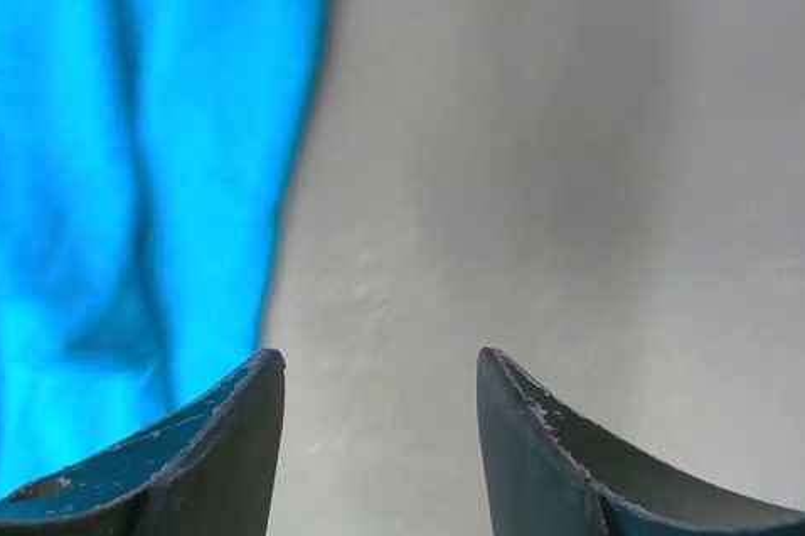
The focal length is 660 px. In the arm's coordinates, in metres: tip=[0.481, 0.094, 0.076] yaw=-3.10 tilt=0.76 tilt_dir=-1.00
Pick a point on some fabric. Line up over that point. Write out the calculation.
Fabric: at (105, 27)
Going straight down, the gripper lands at: (458, 304)
Error right in the image ≈ -0.105 m
Error up in the image ≈ 0.079 m
Image right, in the arm's axes = (cos(yaw), sin(yaw)) = (cos(-3.10), sin(-3.10)) = (-0.999, -0.042)
Image up, in the arm's axes = (-sin(yaw), cos(yaw)) = (0.042, -0.999)
Move = error right · image right + error up · image up = -0.105 · (-0.999, -0.042) + 0.079 · (0.042, -0.999) = (0.108, -0.075) m
Target = tip + move = (0.481, 0.094) + (0.108, -0.075) = (0.589, 0.019) m
Distance to move = √(0.108² + (-0.075)²) = 0.131 m
Already lined up (within 0.02 m)? 0.131 ≥ 0.02, so no
